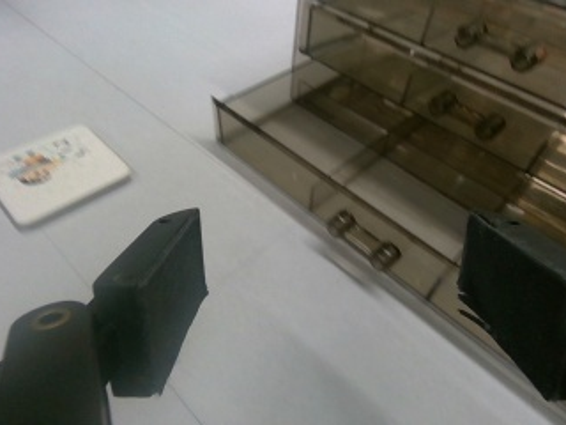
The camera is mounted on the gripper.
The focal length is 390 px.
Query: What distance separates the card at x=52, y=174 from the camera in mm? No need to be exact. Reply in plain English.
Result: The distance from the camera to the card at x=52, y=174 comes out to 198 mm.
Query: Please compare pixel x=211, y=404 and pixel x=292, y=36 and say which is nearer to the camera. Reply in plain English.
Result: The nearer to the camera, of pixel x=211, y=404 and pixel x=292, y=36, is pixel x=211, y=404.
Query: Given 100 mm, is pixel x=229, y=115 nearer the camera than that?
Result: No.
Query: Pixel x=432, y=386 — depth in mm? No need to be exact. Reply in plain English.
Result: From the viewpoint of this photo, pixel x=432, y=386 is 143 mm away.
